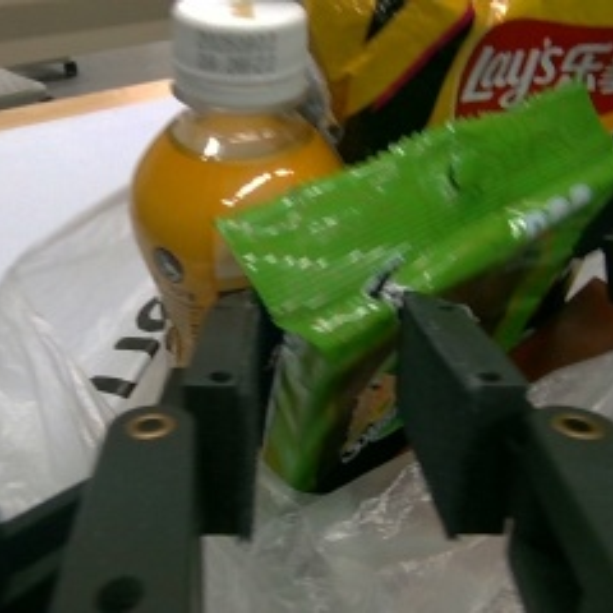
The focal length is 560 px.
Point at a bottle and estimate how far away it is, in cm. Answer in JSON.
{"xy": [238, 149], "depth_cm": 13.2}
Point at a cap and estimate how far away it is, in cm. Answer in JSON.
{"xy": [238, 39], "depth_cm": 11.6}
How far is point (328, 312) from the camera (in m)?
0.098
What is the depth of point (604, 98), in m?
0.153
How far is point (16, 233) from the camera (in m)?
0.339
